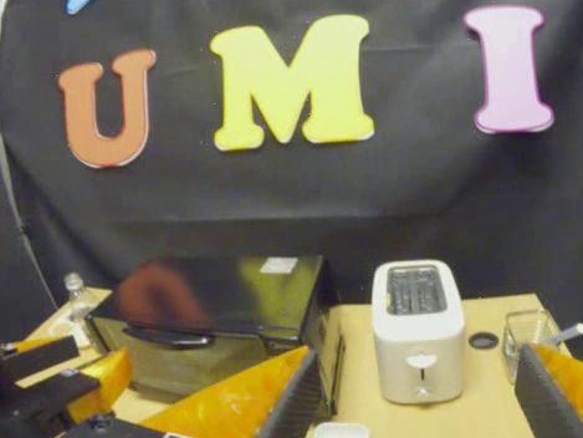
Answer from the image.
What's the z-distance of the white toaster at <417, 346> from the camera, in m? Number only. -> 0.458
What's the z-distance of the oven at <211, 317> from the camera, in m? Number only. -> 0.507
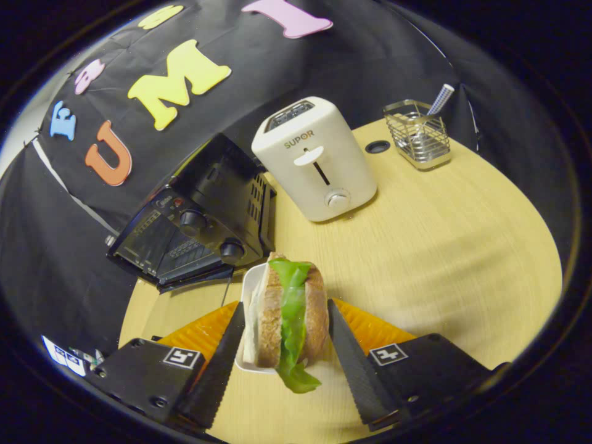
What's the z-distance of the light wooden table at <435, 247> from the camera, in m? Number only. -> 0.179
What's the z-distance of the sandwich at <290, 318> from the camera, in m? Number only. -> 0.101
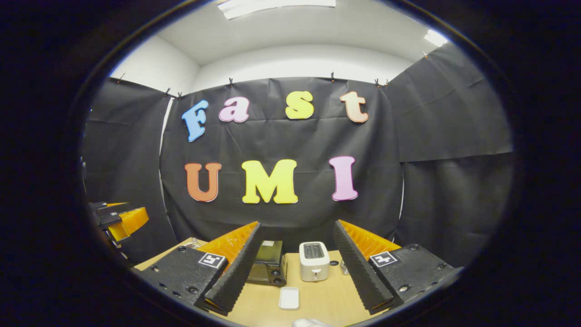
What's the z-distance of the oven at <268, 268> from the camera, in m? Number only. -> 0.409
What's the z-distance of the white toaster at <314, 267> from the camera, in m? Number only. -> 0.437
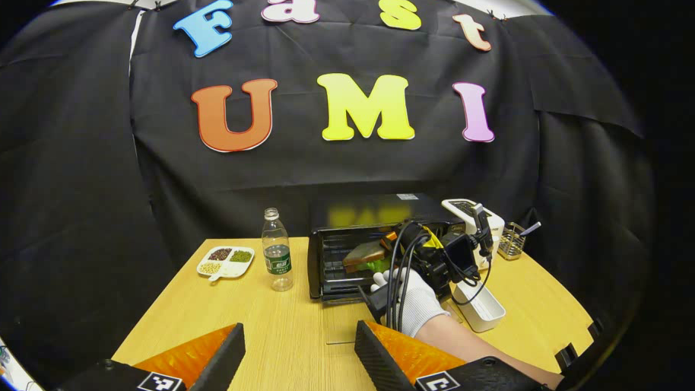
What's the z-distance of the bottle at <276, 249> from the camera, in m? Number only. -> 0.478
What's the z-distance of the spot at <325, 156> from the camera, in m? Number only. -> 0.827
